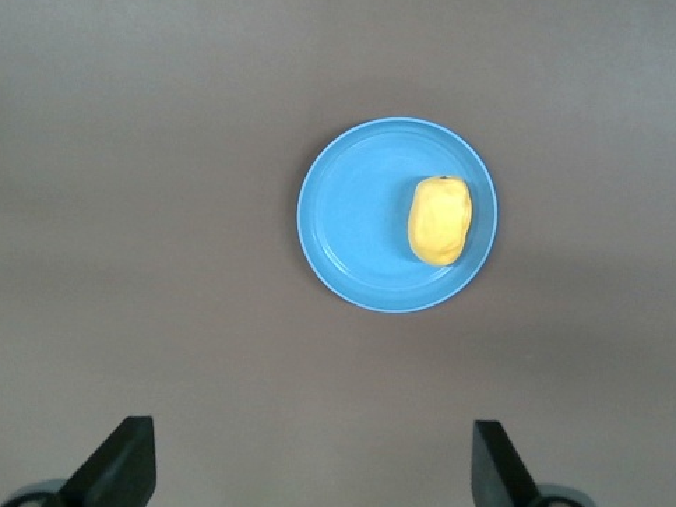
In this photo, of the spot at pixel x=362, y=98 and the spot at pixel x=196, y=474, the more distant one is the spot at pixel x=196, y=474.
How much farther the spot at pixel x=437, y=500 is than the spot at pixel x=164, y=112 from the camera: 107 mm.
The direct distance between the spot at pixel x=307, y=411 and the spot at pixel x=164, y=112 works out to 357 mm.
The depth of the spot at pixel x=307, y=411 is 618 mm.
The z-distance from the camera to the spot at pixel x=57, y=260 is 581 mm.
From the lens, the spot at pixel x=528, y=197 is about 547 mm away.
